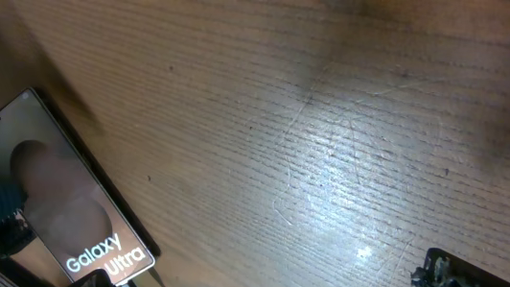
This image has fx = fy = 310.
[request] How far does the phone at 27,147 extend at its longest, in m? Return JSON.
[reply] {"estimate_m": 0.162}
[request] Please report the distance between the lens and the phone at 27,147. Answer in m. Return JSON.
[reply] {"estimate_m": 0.236}
